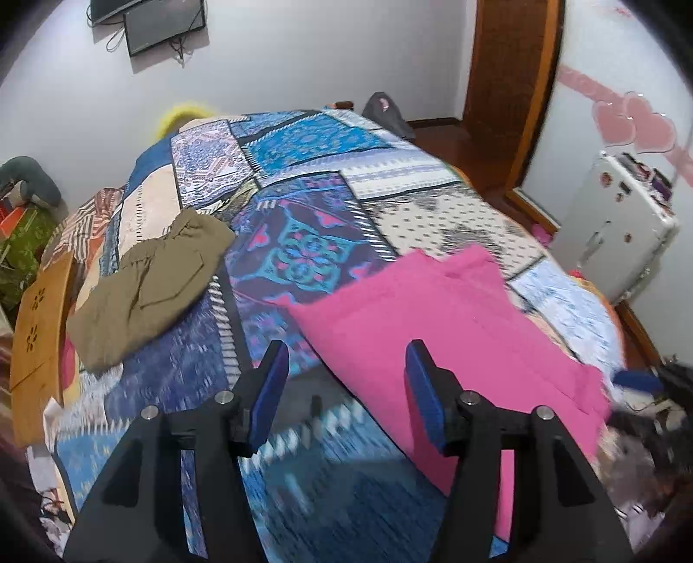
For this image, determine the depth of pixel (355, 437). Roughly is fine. 6 inches.
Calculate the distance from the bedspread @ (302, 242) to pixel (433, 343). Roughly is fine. 8 inches.
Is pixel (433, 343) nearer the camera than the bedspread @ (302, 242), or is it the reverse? Pixel (433, 343).
